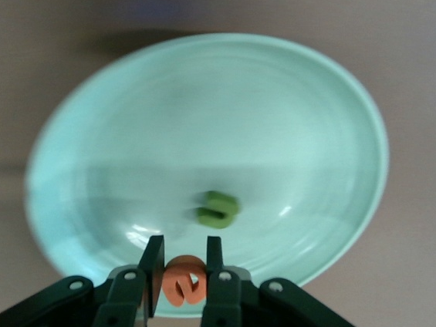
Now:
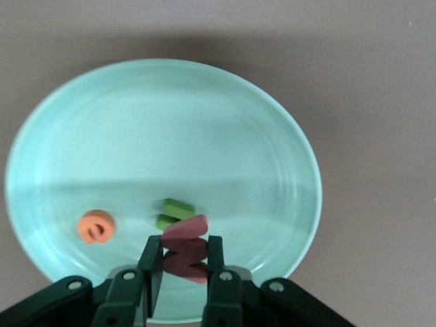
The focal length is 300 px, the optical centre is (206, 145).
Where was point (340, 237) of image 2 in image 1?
[374, 227]
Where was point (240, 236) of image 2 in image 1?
[281, 228]
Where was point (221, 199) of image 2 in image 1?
[268, 191]
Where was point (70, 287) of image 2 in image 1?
on the gripper
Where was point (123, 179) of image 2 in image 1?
[164, 170]
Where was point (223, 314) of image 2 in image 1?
on the gripper
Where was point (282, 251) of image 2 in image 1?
[324, 243]
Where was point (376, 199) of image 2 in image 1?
[417, 191]
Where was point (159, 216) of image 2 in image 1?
[199, 209]
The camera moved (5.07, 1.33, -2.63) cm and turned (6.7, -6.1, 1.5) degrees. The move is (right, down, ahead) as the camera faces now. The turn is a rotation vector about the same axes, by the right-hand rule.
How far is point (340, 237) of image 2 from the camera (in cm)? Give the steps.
Same point in image 1: (374, 227)
Lens distortion: small
Without the rotation = (374, 227) rotated by (-6.7, 6.1, -1.5) degrees = (430, 268)
Disparity in x = 430 − 340 = 90 px
Pixels from centre = 430 − 206 = 224 px
Depth = (focal length × move right − pixels from centre × move ahead) / disparity = (300 × 5.07 − 224 × (-2.63)) / 90 = (1521 − (-589.12)) / 90 = 2110.12 / 90 = 23.4 cm
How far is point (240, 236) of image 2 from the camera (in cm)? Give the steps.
Same point in image 1: (281, 228)
Lens distortion: small
Without the rotation = (281, 228) rotated by (-6.7, 6.1, -1.5) degrees = (323, 268)
Disparity in x = 323 − 240 = 83 px
Pixels from centre = 323 − 206 = 117 px
Depth = (focal length × move right − pixels from centre × move ahead) / disparity = (300 × 5.07 − 117 × (-2.63)) / 83 = (1521 − (-307.71)) / 83 = 1828.71 / 83 = 22.0 cm
